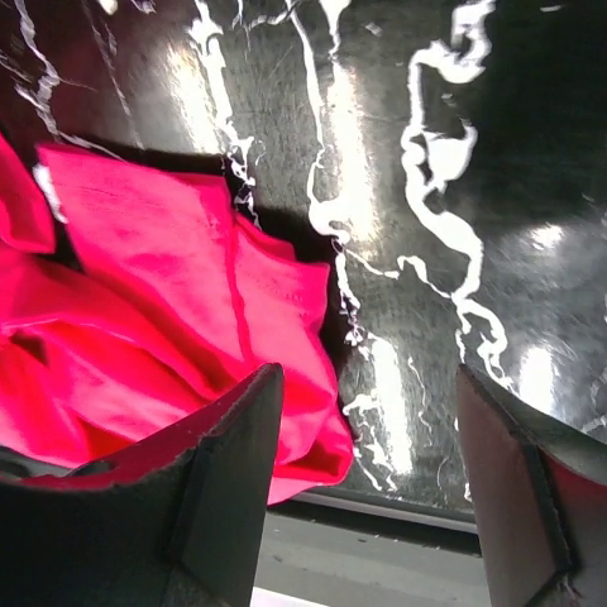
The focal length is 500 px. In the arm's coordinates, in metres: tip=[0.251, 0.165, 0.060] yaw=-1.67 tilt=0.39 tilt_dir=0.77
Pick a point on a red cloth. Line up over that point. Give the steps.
Red cloth: pixel (82, 363)
Spot straight below the gripper: (411, 278)
Offset right in the picture: about -0.150 m
Offset up in the picture: about -0.052 m
Picture right, in the arm's axes = (cos(yaw), sin(yaw)) = (cos(-1.67), sin(-1.67)) = (-0.099, -0.995)
Picture up, in the arm's axes = (-sin(yaw), cos(yaw)) = (0.995, -0.099)
Move = offset right * picture right + offset up * picture up = -0.150 * (-0.099, -0.995) + (-0.052) * (0.995, -0.099) = (-0.037, 0.154) m
Goal = tip + move = (0.251, 0.165) + (-0.037, 0.154) = (0.214, 0.319) m
Length of the move = sqrt((-0.037)^2 + 0.154^2) = 0.158 m
Lined up before moving (within 0.02 m)? 0.158 >= 0.02, so no
